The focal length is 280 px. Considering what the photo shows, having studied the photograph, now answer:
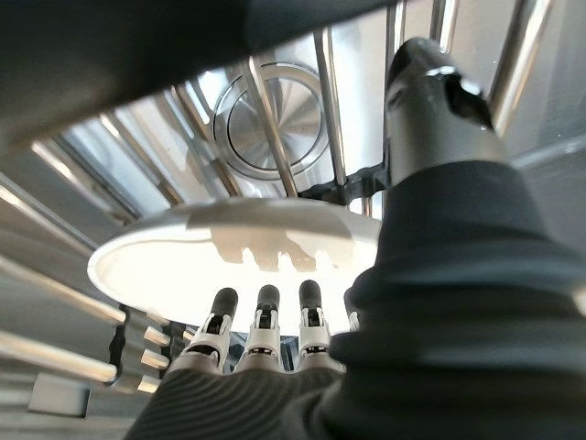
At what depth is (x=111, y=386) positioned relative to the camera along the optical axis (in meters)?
0.156

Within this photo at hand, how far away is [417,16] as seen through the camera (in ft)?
0.817

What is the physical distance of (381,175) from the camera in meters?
0.168

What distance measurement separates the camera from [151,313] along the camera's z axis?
0.648ft

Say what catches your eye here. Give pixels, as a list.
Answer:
- sink drain (295,117)
- plate (228,244)
